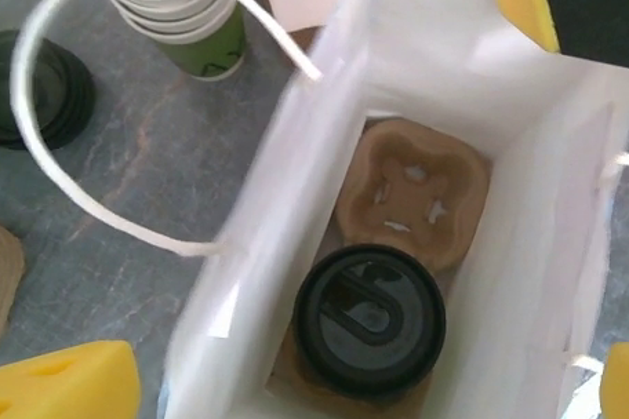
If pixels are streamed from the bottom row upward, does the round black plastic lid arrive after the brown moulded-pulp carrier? no
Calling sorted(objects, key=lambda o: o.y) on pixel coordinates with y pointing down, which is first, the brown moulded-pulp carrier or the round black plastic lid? the brown moulded-pulp carrier
